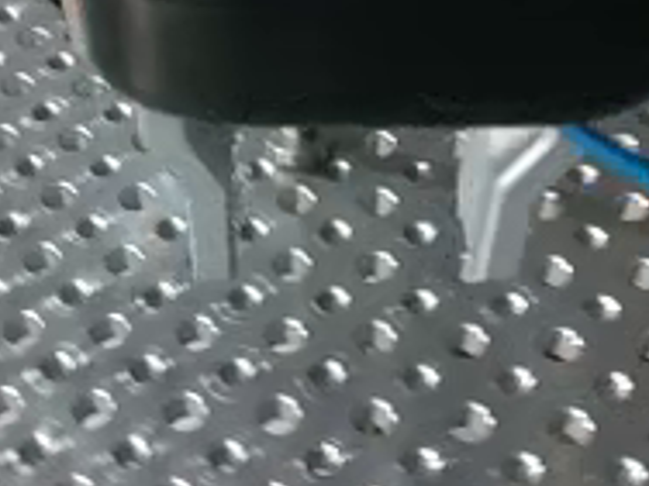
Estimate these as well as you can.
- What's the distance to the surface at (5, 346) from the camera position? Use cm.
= 23.5
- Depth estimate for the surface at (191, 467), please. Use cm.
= 21.8
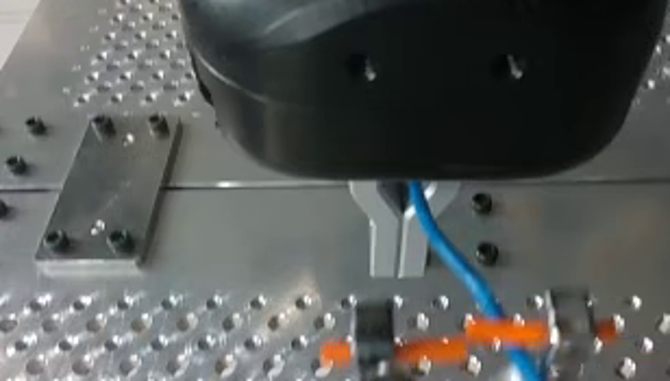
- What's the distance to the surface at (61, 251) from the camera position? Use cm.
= 31.2
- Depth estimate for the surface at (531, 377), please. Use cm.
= 9.2
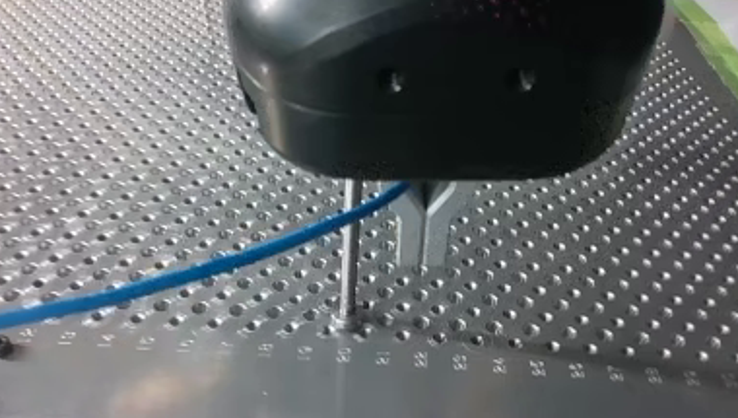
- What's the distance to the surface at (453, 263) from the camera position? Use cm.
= 35.6
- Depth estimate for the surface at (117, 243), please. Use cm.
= 35.4
